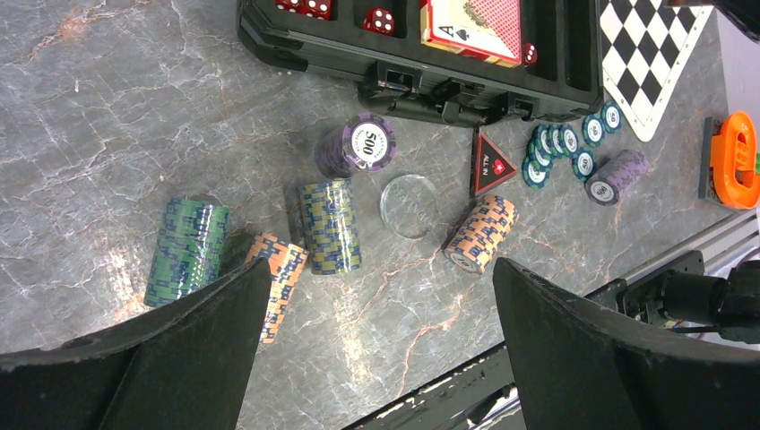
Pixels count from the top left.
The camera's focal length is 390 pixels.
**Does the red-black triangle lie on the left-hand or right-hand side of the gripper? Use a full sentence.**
To reach the red-black triangle, the hand has to go right.

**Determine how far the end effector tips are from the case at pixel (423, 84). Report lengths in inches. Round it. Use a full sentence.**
From the fingertips, the distance to the case comes to 8 inches.

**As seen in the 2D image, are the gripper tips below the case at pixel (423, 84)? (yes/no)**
Yes.

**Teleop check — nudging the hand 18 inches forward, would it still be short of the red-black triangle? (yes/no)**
No.

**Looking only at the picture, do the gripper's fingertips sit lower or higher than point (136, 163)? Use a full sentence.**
The gripper's fingertips are lower in the picture.

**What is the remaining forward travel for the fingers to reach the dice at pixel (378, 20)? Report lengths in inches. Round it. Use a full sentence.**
Along the tool axis, the dice at pixel (378, 20) sits beyond the tool tip by 8 inches.

